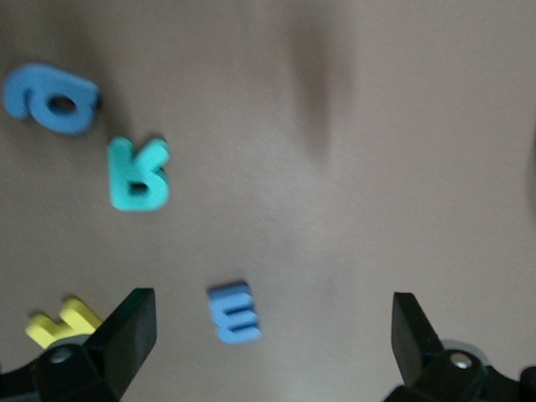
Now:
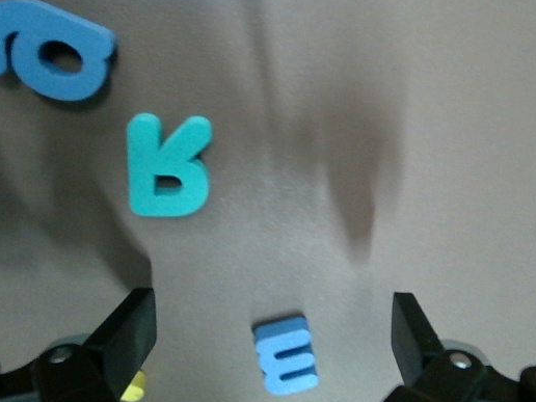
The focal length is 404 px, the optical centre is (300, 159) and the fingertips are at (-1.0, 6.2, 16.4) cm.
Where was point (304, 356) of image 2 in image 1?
[248, 315]
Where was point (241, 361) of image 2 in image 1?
[198, 316]
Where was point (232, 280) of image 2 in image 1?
[191, 255]
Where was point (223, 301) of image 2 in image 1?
[184, 272]
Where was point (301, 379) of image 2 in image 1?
[246, 332]
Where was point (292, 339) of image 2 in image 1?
[238, 301]
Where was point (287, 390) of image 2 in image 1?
[235, 339]
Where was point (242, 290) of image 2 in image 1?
[198, 263]
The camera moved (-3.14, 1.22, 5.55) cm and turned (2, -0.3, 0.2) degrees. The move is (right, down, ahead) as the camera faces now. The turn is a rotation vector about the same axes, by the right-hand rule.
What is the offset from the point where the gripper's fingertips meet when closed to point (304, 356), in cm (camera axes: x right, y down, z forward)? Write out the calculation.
Same point in image 1: (248, 315)
Lens distortion: small
With the camera's turn undone = (248, 315) rotated by (-2, 0.3, -0.2) degrees = (250, 332)
Parallax in x = 250 - 304 = -54 px
Pixels from centre = 250 - 300 = -50 px
Depth = (focal length × move right - pixels from centre × move ahead) / parallax = (404 × (-3.14) - (-50) × 5.55) / (-54) = (-1268.56 - (-277.5)) / (-54) = -991.06 / (-54) = 18.4 cm
Right of the camera = (x - centre x) × depth / focal length = (304 - 300) × 18.4 / 404 = 0.2 cm
Down from the camera = (y - centre y) × depth / focal length = (356 - 159) × 18.4 / 404 = 9.0 cm
From the fingertips = (right, down, depth) - fingertips = (0.2, 9.0, 18.4) - (-1.0, 6.2, 16.4) = (1.2, 2.8, 2.0) cm
Between the fingers? no
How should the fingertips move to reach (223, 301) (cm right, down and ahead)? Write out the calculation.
Same point in image 1: (184, 272)
Lens distortion: small
With the camera's turn undone = (184, 272) rotated by (-2, 0.3, -0.2) degrees = (186, 288)
Parallax in x = 186 - 223 = -37 px
Pixels from centre = 186 - 300 = -114 px
Depth = (focal length × move right - pixels from centre × move ahead) / parallax = (404 × (-3.14) - (-114) × 5.55) / (-37) = (-1268.56 - (-632.7)) / (-37) = -635.86 / (-37) = 17.2 cm
Right of the camera = (x - centre x) × depth / focal length = (223 - 300) × 17.2 / 404 = -3.3 cm
Down from the camera = (y - centre y) × depth / focal length = (301 - 159) × 17.2 / 404 = 6.0 cm
From the fingertips = (right, down, depth) - fingertips = (-3.3, 6.0, 17.2) - (-1.0, 6.2, 16.4) = (-2.3, -0.2, 0.8) cm
Between the fingers? maybe
